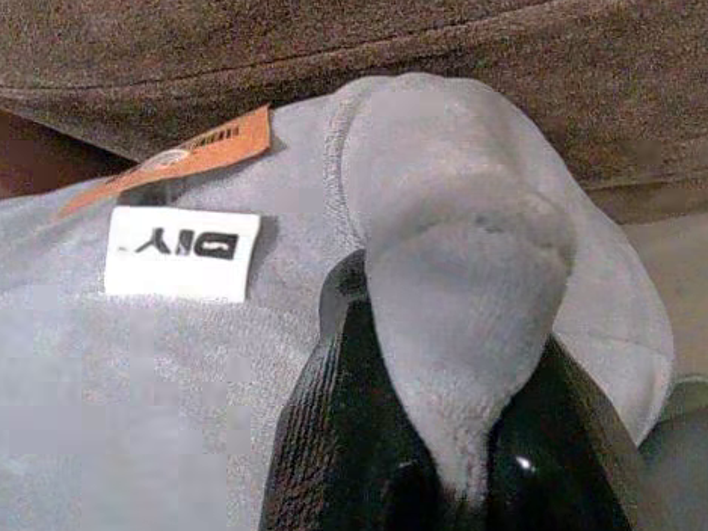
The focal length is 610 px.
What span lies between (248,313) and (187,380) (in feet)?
0.058

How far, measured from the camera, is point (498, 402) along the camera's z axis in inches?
2.38

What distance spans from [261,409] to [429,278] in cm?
5.9

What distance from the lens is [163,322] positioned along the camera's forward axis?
12.0 cm

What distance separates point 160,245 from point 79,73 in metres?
0.098

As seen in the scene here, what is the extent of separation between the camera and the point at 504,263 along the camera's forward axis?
2.31 inches

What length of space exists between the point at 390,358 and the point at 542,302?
1.6 cm

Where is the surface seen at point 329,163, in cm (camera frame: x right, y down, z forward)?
(-0.4, -1.9, 11.4)

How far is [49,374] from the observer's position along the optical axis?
13.3 centimetres

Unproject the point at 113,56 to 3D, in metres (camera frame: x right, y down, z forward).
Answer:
(-0.070, -0.061, 0.176)

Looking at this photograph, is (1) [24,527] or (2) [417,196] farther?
(1) [24,527]

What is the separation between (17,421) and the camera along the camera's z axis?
141 millimetres

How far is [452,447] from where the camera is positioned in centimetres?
6.0

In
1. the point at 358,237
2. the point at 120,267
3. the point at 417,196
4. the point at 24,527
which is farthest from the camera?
the point at 24,527

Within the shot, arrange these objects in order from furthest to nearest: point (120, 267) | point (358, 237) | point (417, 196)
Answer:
1. point (120, 267)
2. point (358, 237)
3. point (417, 196)

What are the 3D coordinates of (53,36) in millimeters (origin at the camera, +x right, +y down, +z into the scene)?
(-89, -68, 179)

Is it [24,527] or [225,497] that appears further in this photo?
[24,527]

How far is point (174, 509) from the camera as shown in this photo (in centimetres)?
11.9

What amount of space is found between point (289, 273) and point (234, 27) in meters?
0.080

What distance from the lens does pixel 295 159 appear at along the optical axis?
12.0cm

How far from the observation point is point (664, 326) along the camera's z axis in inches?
6.29

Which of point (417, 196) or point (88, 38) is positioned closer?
point (417, 196)

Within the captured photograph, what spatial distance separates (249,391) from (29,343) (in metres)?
0.058
